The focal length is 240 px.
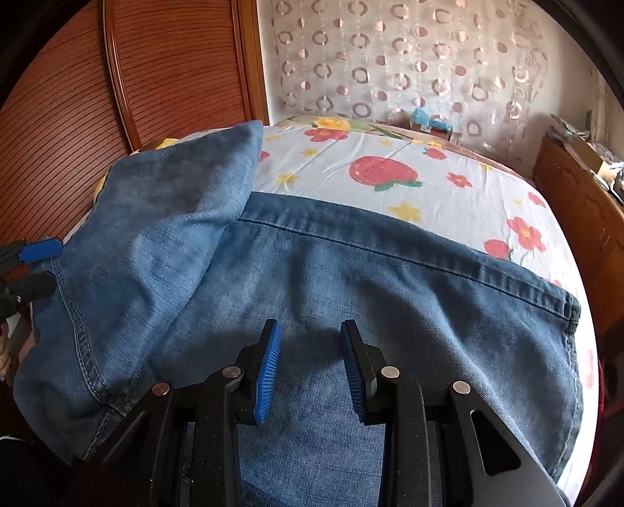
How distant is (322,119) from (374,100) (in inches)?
28.05

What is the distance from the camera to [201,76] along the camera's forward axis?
2.439 feet

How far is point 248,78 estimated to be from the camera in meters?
0.97

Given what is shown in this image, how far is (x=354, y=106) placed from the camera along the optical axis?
166.5 cm

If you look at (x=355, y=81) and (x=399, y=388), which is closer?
(x=399, y=388)

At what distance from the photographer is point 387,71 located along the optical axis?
1.32m

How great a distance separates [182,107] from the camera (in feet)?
2.45

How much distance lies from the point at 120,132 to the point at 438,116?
1.99 metres

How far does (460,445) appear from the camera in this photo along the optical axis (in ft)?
0.15

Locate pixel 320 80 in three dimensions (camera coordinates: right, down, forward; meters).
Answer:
(0.123, -1.592, 1.590)

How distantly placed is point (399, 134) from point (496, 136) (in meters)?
1.00

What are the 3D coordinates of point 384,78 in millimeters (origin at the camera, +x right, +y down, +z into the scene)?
(603, -1485, 1381)

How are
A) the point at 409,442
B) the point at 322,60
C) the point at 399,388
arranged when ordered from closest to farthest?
the point at 409,442
the point at 399,388
the point at 322,60

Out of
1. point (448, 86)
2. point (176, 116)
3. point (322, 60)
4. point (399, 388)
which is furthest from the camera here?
point (322, 60)

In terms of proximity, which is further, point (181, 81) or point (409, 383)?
point (181, 81)

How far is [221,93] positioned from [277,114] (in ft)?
4.23

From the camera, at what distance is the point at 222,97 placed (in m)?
0.91

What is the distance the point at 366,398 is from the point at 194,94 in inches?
45.95

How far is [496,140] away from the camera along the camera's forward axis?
126.9cm

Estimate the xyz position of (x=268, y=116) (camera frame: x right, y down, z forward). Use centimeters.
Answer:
(-33.9, -142.9, 190.7)

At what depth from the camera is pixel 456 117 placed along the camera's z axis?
52.91 inches

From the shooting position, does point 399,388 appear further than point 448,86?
No

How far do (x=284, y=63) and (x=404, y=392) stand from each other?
237.5 cm
